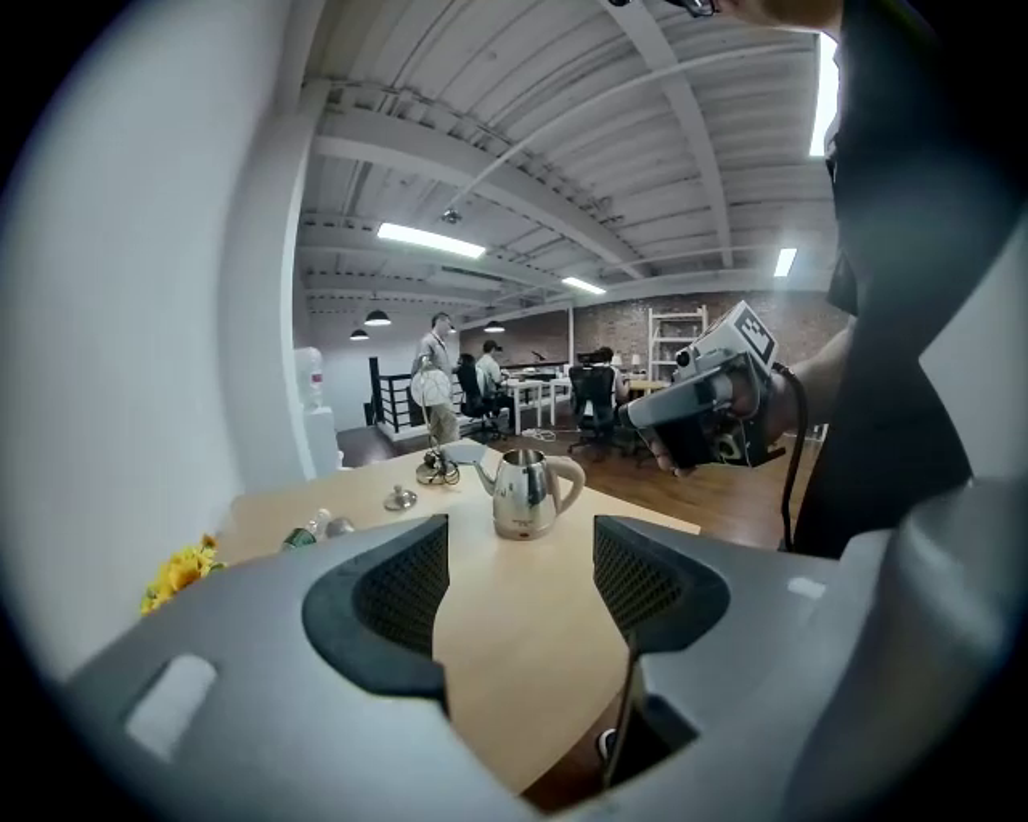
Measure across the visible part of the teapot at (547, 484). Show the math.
Actual size ≈ 21.2 cm
Edge pixels: (493, 503), (583, 473)
Apparent size = √((583 - 493)² + (503 - 473)²) = 95 px
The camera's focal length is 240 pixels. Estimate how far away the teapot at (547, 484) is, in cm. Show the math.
Depth = focal length · actual size / apparent size = 240 · 21.2 / 95 = 53.6 cm
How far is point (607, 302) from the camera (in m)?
4.747
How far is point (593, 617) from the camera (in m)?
0.299
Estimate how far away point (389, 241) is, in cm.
267.8
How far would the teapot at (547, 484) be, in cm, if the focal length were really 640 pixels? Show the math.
Depth = focal length · actual size / apparent size = 640 · 21.2 / 95 = 142.8 cm
